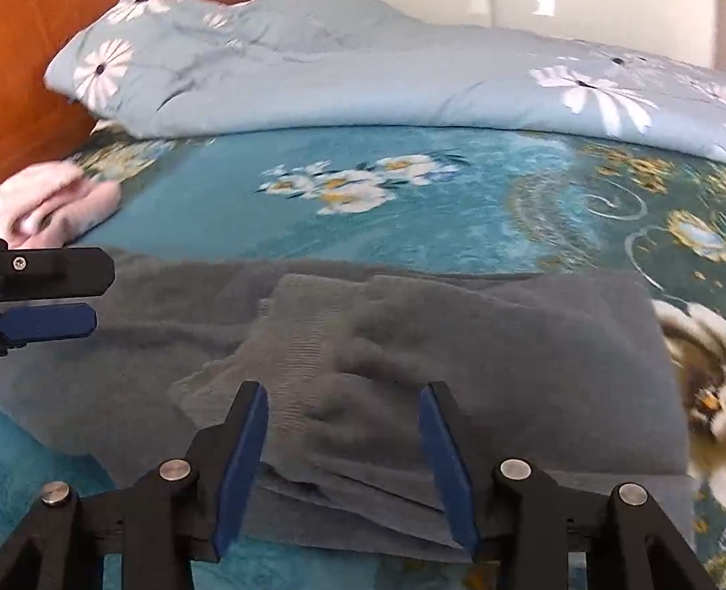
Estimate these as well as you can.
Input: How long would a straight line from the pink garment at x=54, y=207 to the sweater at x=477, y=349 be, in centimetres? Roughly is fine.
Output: Roughly 49 centimetres.
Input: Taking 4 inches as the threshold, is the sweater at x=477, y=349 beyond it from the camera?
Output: Yes.
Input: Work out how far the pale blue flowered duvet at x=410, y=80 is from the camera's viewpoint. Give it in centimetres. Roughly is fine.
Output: Roughly 57 centimetres.
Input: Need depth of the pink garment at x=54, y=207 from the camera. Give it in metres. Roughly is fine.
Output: Roughly 0.39 metres.
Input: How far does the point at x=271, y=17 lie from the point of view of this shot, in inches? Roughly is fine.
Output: Roughly 36 inches.
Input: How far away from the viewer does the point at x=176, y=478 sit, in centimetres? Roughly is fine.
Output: Roughly 7 centimetres.
